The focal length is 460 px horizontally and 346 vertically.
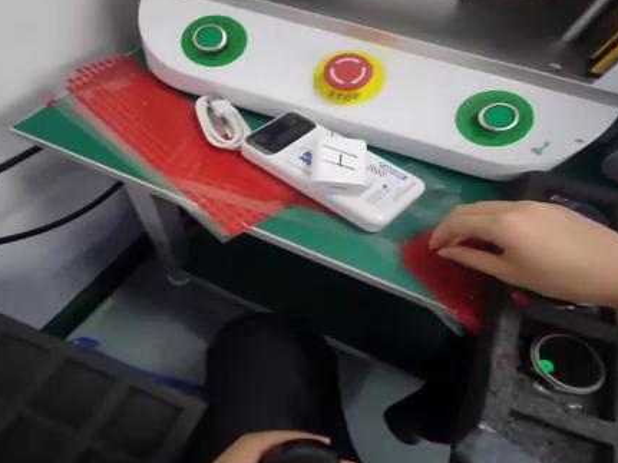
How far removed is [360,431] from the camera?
84.2cm

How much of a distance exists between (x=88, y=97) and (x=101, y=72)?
47 mm

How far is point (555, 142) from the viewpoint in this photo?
0.370 m

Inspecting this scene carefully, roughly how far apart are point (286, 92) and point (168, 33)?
0.130 meters

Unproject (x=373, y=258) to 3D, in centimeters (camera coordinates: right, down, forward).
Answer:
(4.7, 2.5, 35.4)

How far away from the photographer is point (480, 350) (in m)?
0.317

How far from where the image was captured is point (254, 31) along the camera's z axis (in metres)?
0.362

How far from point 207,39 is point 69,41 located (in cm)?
13.8

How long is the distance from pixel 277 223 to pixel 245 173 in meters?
0.065

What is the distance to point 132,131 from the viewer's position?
379 millimetres

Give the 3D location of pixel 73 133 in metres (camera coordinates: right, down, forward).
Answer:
(-0.205, -0.113, 0.372)

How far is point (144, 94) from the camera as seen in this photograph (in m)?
0.398

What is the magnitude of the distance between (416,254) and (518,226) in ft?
0.343

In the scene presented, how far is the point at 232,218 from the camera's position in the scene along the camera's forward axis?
0.350m

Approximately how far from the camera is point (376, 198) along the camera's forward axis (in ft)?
1.136

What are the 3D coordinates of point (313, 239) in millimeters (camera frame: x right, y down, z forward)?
(2, 7, 354)

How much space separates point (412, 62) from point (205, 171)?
0.673ft

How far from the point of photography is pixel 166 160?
1.213 ft
